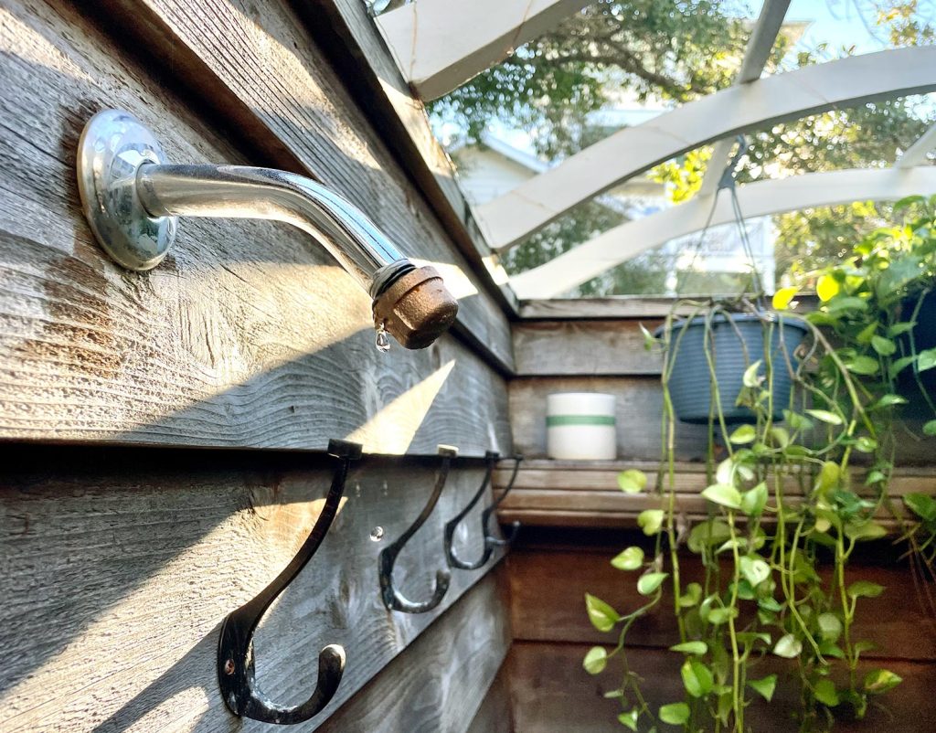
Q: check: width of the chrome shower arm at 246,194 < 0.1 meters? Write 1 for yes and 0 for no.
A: 1
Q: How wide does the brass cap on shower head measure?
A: 0.032 meters
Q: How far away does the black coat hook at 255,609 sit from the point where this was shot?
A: 0.470 meters
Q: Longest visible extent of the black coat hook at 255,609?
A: 0.149 meters
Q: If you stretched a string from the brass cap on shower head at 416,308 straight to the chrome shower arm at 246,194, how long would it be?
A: 0.093 meters
